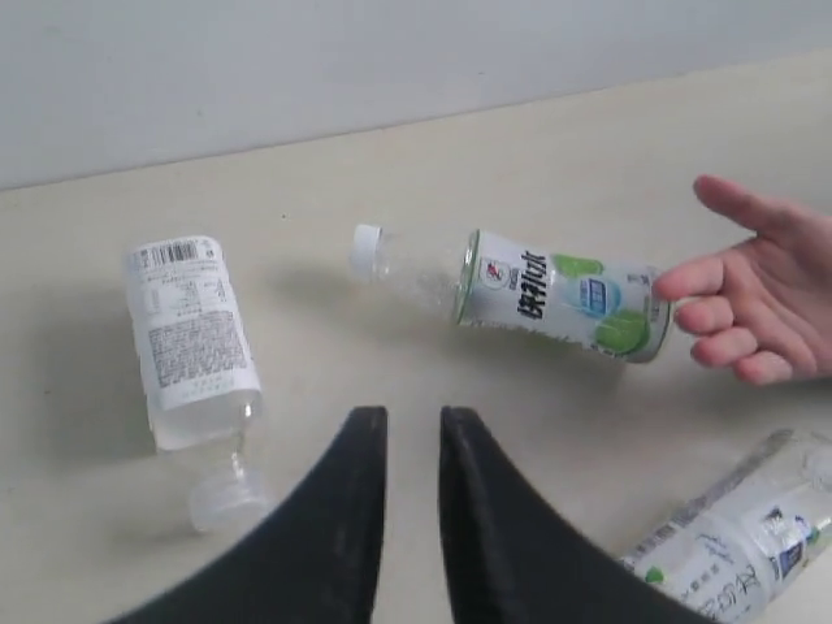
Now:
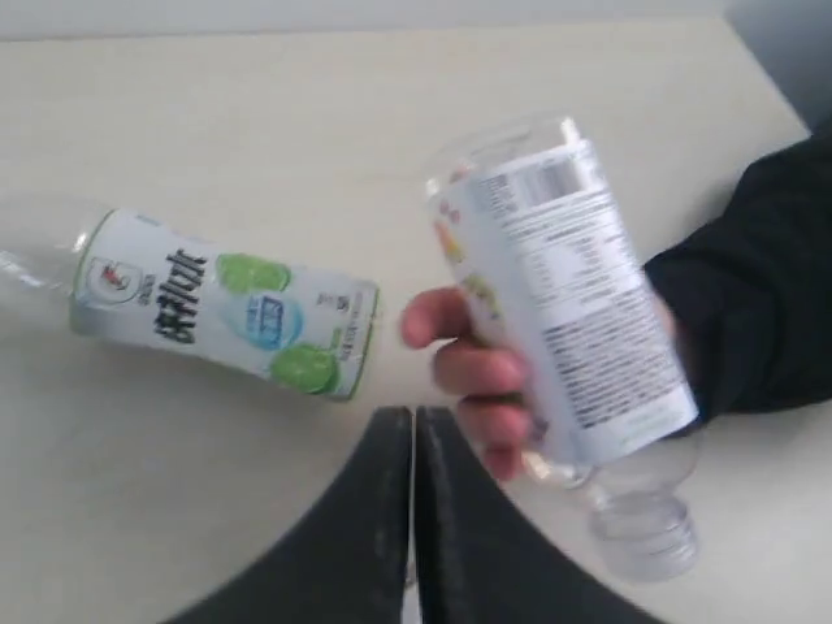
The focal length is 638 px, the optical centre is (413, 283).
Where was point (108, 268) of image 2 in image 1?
[490, 265]
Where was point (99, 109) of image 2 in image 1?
[414, 175]
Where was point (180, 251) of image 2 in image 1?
[527, 252]
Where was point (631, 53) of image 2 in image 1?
[786, 92]
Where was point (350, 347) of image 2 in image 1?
[657, 311]
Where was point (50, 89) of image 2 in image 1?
[381, 164]
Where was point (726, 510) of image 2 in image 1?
out of view
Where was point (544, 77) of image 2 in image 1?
[720, 117]
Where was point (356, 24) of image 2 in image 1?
[569, 95]
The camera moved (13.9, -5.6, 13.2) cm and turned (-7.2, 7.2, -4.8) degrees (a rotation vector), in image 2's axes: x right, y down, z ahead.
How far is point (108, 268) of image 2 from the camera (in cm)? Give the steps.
In image 1: (490, 265)
Lens distortion: small
Without the rotation = (490, 265) rotated by (7.2, -7.2, 4.8) degrees = (414, 188)
Parallax in x = 414 - 108 = 306 px
Pixels from centre = 414 - 413 = 1 px
Depth = (focal length * move right - pixels from centre * move ahead) / parallax = (638 * 13.9 - 1 * 13.2) / 306 = (8868.2 - 13.2) / 306 = 8855 / 306 = 28.9 cm
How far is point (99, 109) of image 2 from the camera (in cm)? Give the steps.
In image 1: (414, 175)
Lens distortion: small
Without the rotation = (414, 175) rotated by (7.2, -7.2, 4.8) degrees = (345, 86)
Parallax in x = 345 - 99 = 246 px
Pixels from centre = 345 - 413 = -68 px
Depth = (focal length * move right - pixels from centre * move ahead) / parallax = (638 * 13.9 - (-68) * 13.2) / 246 = (8868.2 - (-897.6)) / 246 = 9765.8 / 246 = 39.7 cm
